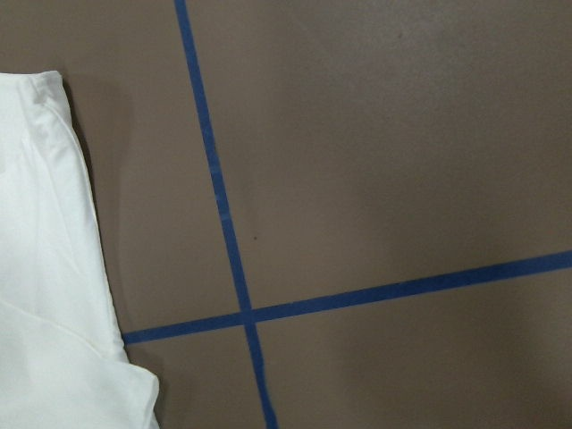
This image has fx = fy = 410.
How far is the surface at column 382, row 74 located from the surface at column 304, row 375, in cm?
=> ~21.9 centimetres
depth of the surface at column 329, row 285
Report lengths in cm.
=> ~29.2 centimetres
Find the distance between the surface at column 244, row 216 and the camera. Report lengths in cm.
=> ~31.4 centimetres
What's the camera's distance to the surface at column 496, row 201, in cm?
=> ~25.7 centimetres
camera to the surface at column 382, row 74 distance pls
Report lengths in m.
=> ~0.280 metres
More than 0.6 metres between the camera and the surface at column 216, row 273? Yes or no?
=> no
